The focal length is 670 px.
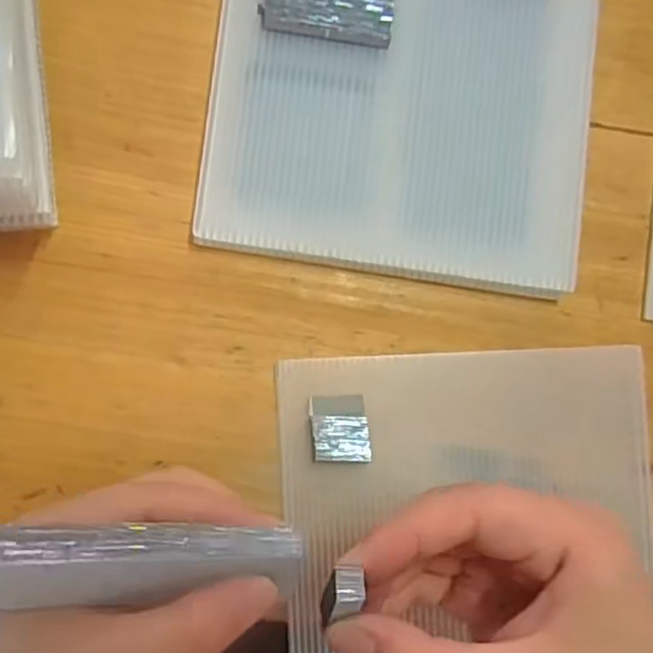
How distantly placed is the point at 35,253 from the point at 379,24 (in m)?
0.169

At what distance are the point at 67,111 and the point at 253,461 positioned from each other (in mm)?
162

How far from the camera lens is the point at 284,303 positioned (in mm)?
281

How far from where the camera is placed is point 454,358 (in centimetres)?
28.1

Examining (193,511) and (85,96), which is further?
(85,96)

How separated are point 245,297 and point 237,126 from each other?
0.069m

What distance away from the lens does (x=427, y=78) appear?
0.976ft

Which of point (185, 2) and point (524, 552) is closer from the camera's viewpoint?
point (524, 552)

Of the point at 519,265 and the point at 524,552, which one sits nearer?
the point at 524,552

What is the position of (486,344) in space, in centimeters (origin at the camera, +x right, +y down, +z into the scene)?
(6.7, 0.8, 28.9)

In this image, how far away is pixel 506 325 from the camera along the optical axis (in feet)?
0.959

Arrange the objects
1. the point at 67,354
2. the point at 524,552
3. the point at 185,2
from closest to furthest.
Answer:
the point at 524,552 → the point at 67,354 → the point at 185,2

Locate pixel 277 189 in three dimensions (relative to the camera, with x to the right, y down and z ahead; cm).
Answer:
(-2.0, -5.5, 28.0)

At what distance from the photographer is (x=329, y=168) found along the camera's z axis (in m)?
0.286

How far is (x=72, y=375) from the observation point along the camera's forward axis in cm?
26.3

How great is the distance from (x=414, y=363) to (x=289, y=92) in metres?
0.123

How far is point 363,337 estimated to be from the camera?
28.3cm

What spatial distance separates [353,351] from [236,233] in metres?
0.068

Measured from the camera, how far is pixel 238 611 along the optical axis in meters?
0.179

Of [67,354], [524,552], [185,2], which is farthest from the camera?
[185,2]

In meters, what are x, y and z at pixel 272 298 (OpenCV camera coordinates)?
(-0.023, -0.011, 0.280)

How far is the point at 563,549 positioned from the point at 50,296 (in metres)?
0.208

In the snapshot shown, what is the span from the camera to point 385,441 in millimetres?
275
